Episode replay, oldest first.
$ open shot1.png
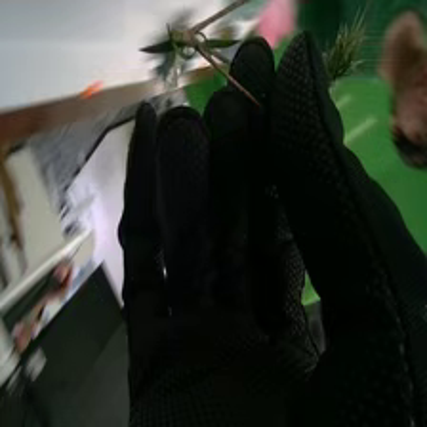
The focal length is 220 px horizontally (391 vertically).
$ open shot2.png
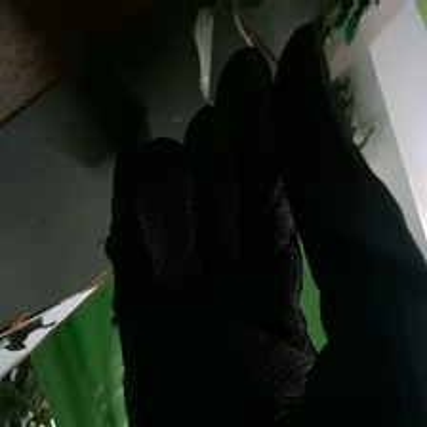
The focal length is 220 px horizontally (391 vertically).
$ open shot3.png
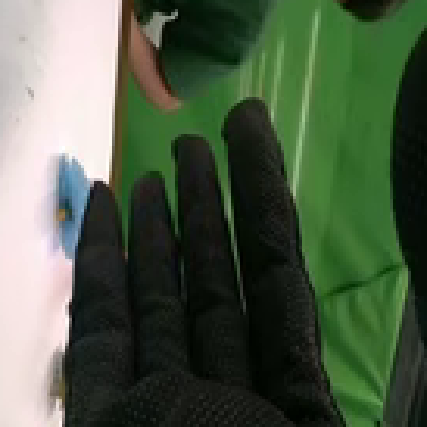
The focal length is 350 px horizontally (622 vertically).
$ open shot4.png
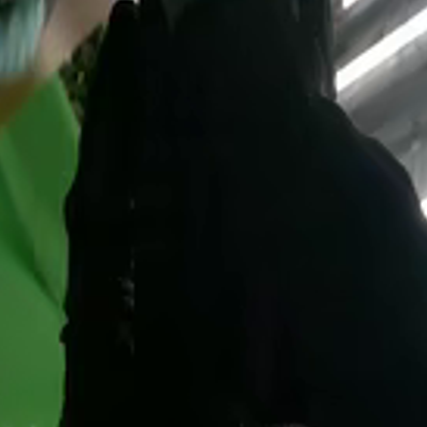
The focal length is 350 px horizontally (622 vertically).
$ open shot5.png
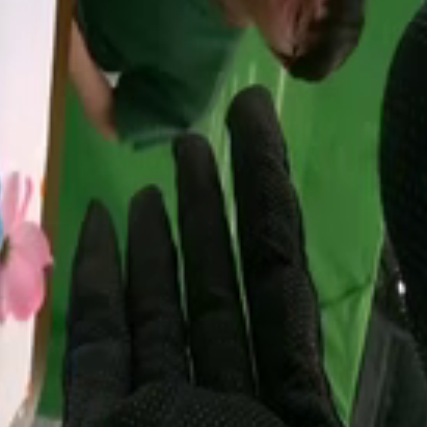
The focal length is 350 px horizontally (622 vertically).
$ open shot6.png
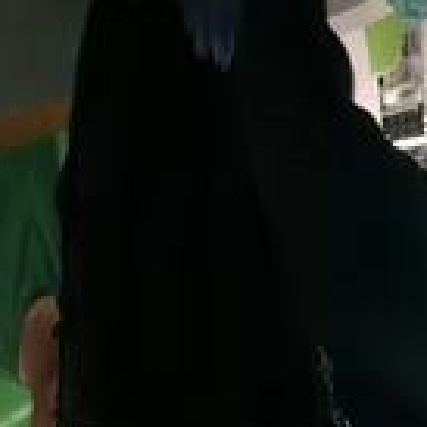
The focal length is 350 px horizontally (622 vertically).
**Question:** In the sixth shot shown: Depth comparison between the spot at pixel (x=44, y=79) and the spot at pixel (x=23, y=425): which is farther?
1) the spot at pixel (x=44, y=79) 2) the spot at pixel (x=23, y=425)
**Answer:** 2)

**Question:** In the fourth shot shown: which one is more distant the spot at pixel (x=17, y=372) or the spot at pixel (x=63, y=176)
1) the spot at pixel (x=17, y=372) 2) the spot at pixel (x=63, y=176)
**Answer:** 2)

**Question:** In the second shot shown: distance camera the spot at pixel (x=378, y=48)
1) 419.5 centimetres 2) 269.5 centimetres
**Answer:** 2)

